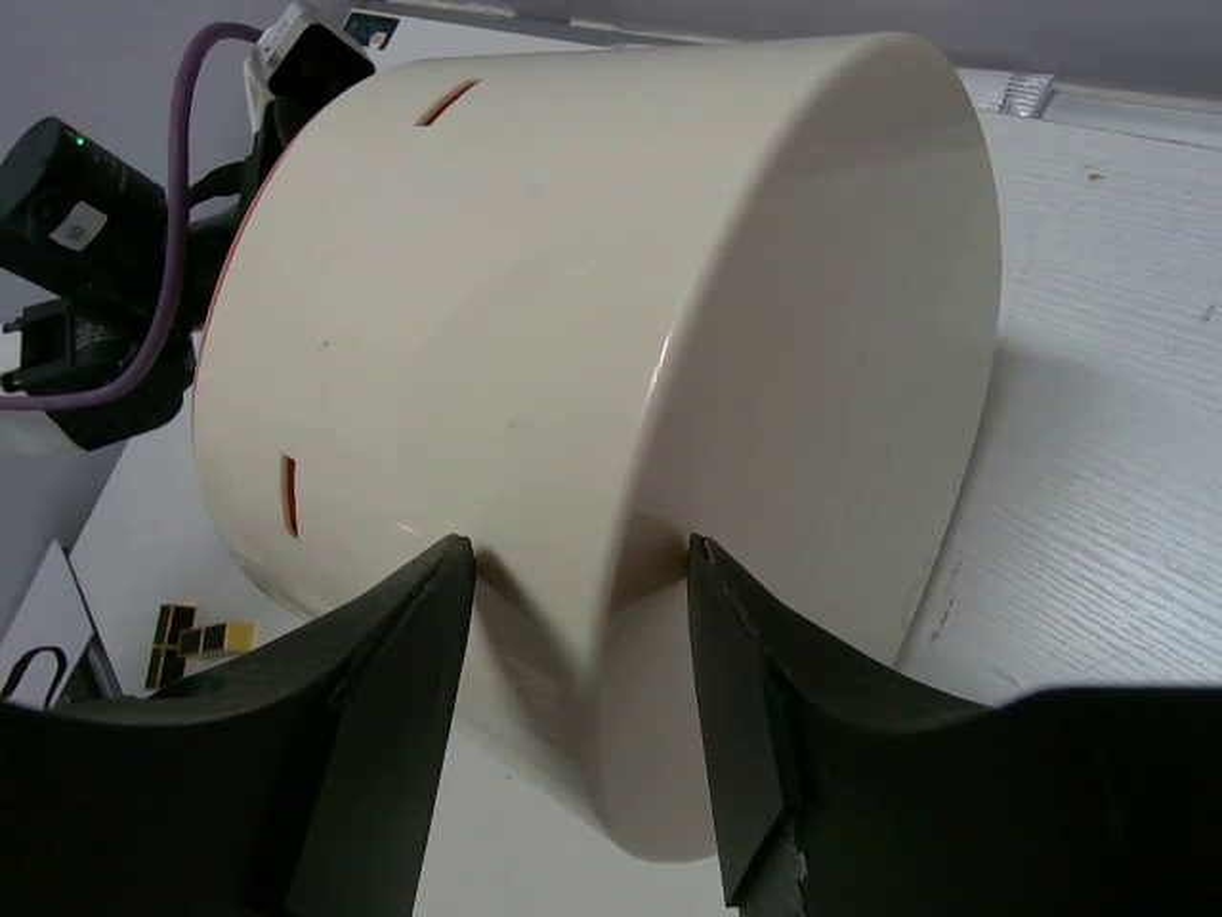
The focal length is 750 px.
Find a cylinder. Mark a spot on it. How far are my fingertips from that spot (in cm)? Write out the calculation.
Where the fingertips would meet: at (579, 553), depth ≈ 14.9 cm
Cylinder: at (569, 310), depth ≈ 14.0 cm
Forward = object depth - fingertip depth = 14.0 - 14.9 = -0.9 cm
Right of the fingertips ≈ -0.2 cm
Down from the fingertips ≈ -4.6 cm
Total distance = √(forward² + right² + down²) = √((-0.9)² + (-0.2)² + (-4.6)²) = 4.7 cm
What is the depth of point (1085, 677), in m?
0.288
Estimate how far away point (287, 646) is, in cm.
8.9
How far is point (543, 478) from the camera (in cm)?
13.8
